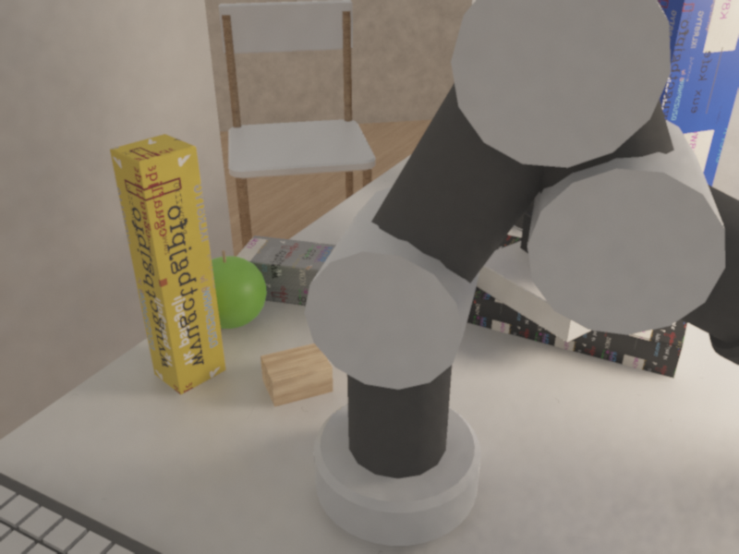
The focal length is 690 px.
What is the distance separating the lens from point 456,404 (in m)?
0.502

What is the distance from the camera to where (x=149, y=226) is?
44.3 centimetres

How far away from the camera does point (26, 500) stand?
0.405m

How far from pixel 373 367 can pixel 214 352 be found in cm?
21.4

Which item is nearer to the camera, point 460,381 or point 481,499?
point 481,499

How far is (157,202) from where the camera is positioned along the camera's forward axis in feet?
1.440

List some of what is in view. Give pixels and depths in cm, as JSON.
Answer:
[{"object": "box", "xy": [171, 258], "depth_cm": 46.2}, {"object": "block", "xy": [296, 374], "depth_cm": 49.6}]

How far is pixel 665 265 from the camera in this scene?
0.929ft

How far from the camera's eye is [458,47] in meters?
0.257

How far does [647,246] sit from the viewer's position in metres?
0.281

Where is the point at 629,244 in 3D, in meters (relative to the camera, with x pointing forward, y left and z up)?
(0.283, -0.106, 0.013)

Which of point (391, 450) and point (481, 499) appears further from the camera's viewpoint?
point (481, 499)

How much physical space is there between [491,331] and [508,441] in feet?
0.427

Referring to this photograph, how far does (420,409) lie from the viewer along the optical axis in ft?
1.221

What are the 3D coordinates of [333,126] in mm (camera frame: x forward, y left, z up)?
(2348, 123, 508)

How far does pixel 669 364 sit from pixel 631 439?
0.085m

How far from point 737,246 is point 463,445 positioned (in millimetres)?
197

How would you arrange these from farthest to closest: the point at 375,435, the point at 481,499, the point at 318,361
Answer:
the point at 318,361, the point at 481,499, the point at 375,435
